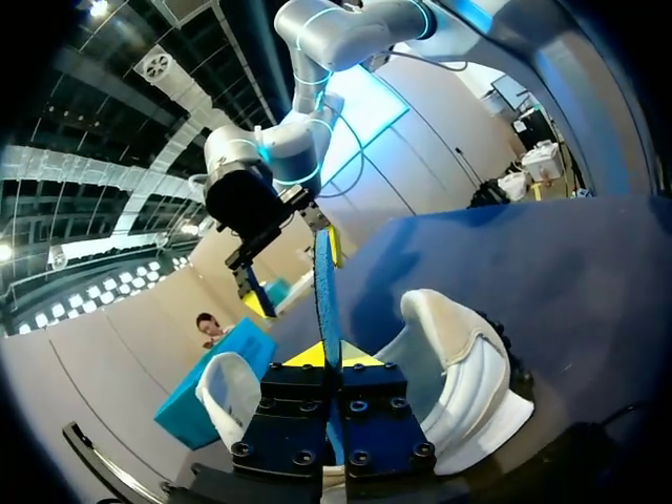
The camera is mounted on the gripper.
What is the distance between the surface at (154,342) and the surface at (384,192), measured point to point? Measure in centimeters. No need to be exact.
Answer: 275 cm.
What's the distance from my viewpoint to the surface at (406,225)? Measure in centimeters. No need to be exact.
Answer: 72 cm.
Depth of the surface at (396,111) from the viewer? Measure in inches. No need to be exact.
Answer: 51 in.
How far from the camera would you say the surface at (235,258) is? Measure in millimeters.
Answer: 249 mm.
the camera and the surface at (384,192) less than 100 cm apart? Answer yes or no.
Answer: No.
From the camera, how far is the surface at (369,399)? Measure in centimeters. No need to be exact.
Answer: 7 cm.
